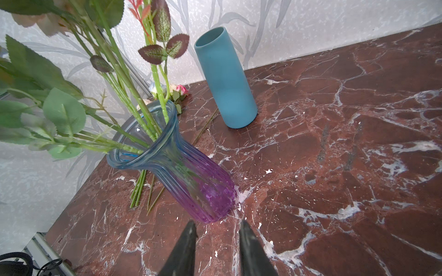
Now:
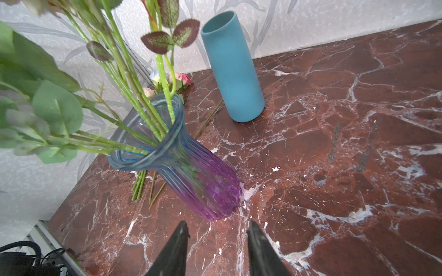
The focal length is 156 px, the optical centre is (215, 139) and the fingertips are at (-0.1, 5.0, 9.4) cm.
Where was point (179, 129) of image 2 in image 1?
[172, 130]
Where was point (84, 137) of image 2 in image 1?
[87, 136]
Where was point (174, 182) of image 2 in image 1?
[169, 183]
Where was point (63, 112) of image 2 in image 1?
[68, 115]
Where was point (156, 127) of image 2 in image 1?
[152, 131]
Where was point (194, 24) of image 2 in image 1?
[184, 38]
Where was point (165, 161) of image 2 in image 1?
[159, 160]
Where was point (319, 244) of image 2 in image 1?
[311, 241]
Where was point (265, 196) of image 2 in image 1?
[259, 197]
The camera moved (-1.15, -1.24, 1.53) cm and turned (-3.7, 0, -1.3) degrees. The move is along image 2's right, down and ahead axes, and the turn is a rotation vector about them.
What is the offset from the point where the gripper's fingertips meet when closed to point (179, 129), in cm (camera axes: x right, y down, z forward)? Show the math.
Match in image 1: (172, 130)
Lens distortion: small
Without the rotation = (172, 130) rotated by (3.7, 0, 1.3) degrees = (172, 119)
Shift in y = 119 - 129 = -10 px
Pixels from centre = 119 - 139 = -20 px
Depth = (focal length · move down - pixels from centre · move ahead) / shift = (156 · (-1.24) - (-20) · 1.53) / (-10) = (-193.44 - (-30.6)) / (-10) = -162.84 / (-10) = 16.3 cm
Right of the camera = (x - centre x) · depth / focal length = (179 - 215) · 16.3 / 156 = -3.8 cm
Down from the camera = (y - centre y) · depth / focal length = (129 - 139) · 16.3 / 156 = -1.0 cm
From the fingertips = (right, down, depth) - fingertips = (-3.8, -1.0, 16.3) - (-0.1, 5.0, 9.4) = (-3.7, -6.0, 6.9) cm
If I closed now, would that point be between the fingertips? no
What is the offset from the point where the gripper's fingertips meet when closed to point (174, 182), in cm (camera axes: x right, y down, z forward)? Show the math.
Match in image 1: (169, 183)
Lens distortion: small
Without the rotation = (169, 183) rotated by (3.7, 0, 1.3) degrees = (169, 171)
Shift in y = 171 - 182 = -11 px
Pixels from centre = 171 - 139 = 32 px
Depth = (focal length · move down - pixels from centre · move ahead) / shift = (156 · (-1.24) - 32 · 1.53) / (-11) = (-193.44 - 48.96) / (-11) = -242.4 / (-11) = 22.0 cm
Right of the camera ≈ -5.8 cm
Down from the camera ≈ 5.8 cm
From the fingertips = (right, down, depth) - fingertips = (-5.8, 5.8, 22.0) - (-0.1, 5.0, 9.4) = (-5.7, 0.8, 12.6) cm
If I closed now, would that point be between the fingertips? no
